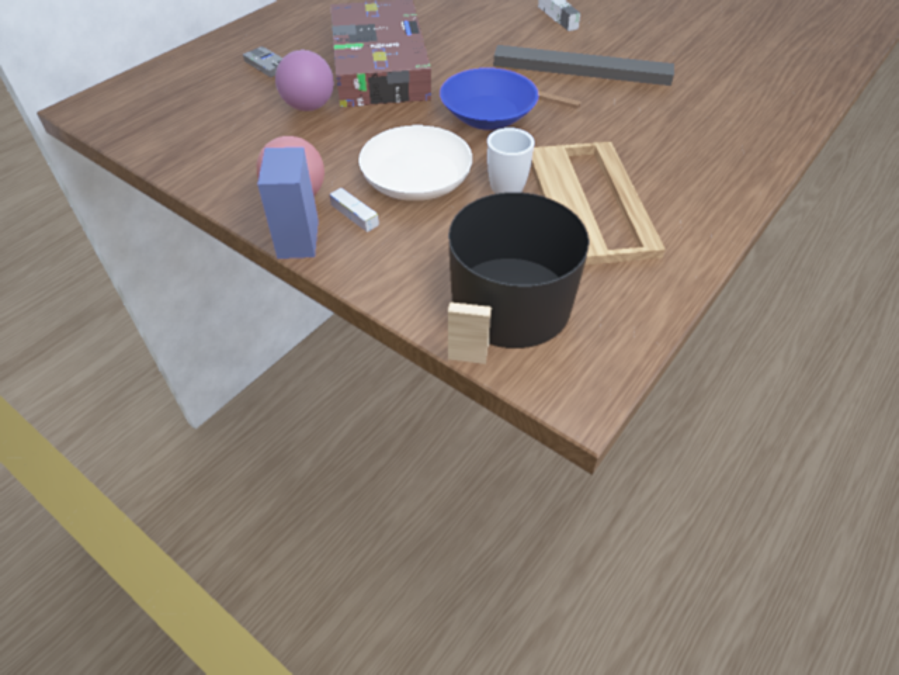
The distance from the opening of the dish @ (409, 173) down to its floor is 21 mm.
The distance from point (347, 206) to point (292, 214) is 81 mm.
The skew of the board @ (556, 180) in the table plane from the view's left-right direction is 82 degrees.
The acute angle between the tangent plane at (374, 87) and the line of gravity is 0 degrees.
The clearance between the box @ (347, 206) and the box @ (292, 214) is 24 mm.
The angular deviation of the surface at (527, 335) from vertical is 3 degrees.
